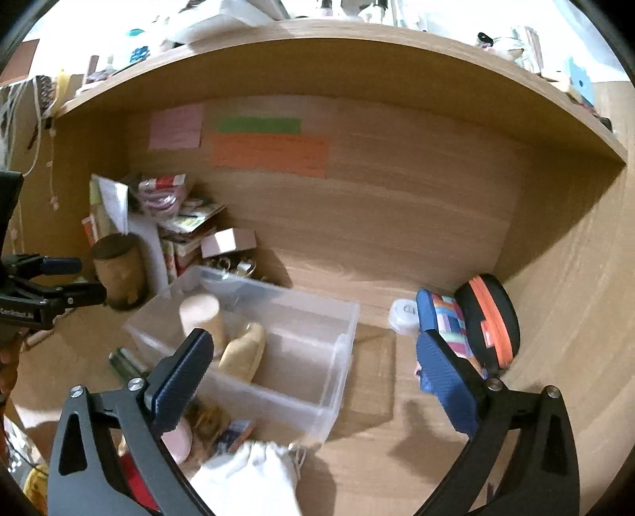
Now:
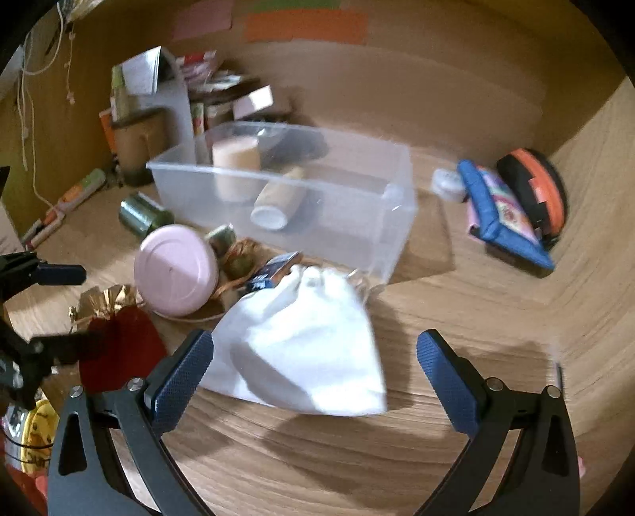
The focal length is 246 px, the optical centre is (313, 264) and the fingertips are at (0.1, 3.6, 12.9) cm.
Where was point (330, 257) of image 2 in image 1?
[280, 420]
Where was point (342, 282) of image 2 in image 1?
[278, 461]
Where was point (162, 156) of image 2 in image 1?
[138, 316]
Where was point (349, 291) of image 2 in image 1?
[283, 469]
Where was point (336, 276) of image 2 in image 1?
[275, 454]
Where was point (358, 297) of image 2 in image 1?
[291, 473]
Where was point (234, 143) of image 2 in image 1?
[198, 306]
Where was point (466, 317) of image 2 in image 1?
[393, 466]
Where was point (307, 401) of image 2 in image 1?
out of view
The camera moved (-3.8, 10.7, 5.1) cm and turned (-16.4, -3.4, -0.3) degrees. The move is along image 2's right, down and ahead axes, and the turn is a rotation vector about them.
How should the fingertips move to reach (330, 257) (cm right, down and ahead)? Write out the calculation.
Match in image 1: (280, 420)
Lens distortion: too large to triangulate
Depth ≈ 21.1 cm
Right of the camera = (x - centre x) × depth / focal length = (330 - 313) × 21.1 / 246 = 1.5 cm
Down from the camera = (y - centre y) × depth / focal length = (257 - 264) × 21.1 / 246 = -0.6 cm
From the fingertips = (right, down, depth) - fingertips = (1.5, -0.6, 21.1) - (0.1, 3.6, 12.9) = (1.4, -4.2, 8.2) cm
Would the fingertips close on that exact spot? no
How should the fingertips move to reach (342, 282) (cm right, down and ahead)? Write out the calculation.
Match in image 1: (278, 461)
Lens distortion: too large to triangulate
Depth ≈ 14.5 cm
Right of the camera = (x - centre x) × depth / focal length = (342 - 313) × 14.5 / 246 = 1.7 cm
Down from the camera = (y - centre y) × depth / focal length = (282 - 264) × 14.5 / 246 = 1.1 cm
From the fingertips = (right, down, depth) - fingertips = (1.7, 1.1, 14.5) - (0.1, 3.6, 12.9) = (1.6, -2.5, 1.6) cm
Would the fingertips close on that exact spot? no
